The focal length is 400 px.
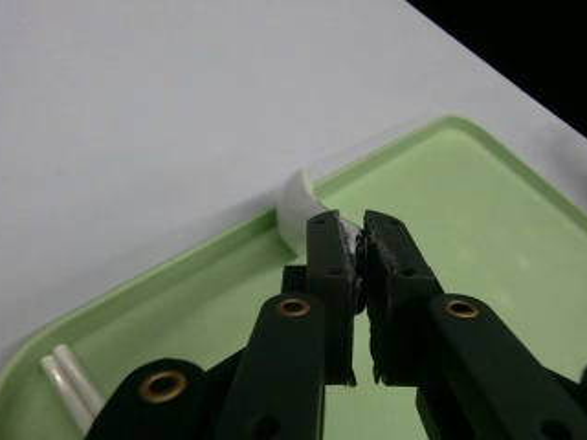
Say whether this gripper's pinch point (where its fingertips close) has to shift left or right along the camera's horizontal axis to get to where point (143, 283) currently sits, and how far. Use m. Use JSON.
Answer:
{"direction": "left", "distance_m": 0.075}

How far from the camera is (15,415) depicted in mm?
126

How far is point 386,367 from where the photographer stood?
0.075 meters

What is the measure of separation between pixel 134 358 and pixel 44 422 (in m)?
0.032

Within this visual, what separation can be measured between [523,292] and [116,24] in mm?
329

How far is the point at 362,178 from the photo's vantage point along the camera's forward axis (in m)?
0.262

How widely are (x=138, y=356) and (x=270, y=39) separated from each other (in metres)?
0.290

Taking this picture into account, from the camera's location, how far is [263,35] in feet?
1.138

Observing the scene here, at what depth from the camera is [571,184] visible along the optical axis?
378 mm

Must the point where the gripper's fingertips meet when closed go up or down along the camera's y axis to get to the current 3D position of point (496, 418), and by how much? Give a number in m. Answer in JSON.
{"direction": "down", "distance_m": 0.016}

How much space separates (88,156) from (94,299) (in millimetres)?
88

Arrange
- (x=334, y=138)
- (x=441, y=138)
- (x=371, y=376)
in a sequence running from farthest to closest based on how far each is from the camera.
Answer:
(x=441, y=138), (x=334, y=138), (x=371, y=376)

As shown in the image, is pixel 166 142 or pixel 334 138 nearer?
pixel 166 142

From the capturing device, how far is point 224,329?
169mm

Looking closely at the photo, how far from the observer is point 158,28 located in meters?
0.298

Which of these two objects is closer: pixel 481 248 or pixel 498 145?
pixel 481 248

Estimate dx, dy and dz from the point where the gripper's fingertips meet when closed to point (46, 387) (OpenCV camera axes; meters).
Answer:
(-0.096, 0.047, 0.020)

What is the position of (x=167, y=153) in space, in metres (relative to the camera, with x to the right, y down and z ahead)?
(-0.069, -0.037, 0.225)

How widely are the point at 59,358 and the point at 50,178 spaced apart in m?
0.091

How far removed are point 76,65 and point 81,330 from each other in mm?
173

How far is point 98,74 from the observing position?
0.245 meters

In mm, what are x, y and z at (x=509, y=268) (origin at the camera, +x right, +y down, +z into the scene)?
(145, 33, 258)

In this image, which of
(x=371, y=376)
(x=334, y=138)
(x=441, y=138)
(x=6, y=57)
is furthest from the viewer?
(x=441, y=138)

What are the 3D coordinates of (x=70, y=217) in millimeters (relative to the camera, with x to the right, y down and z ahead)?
(-98, -1, 182)

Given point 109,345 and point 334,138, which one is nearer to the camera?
point 109,345

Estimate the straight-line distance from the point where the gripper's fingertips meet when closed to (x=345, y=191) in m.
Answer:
0.140

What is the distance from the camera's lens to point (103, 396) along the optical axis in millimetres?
139
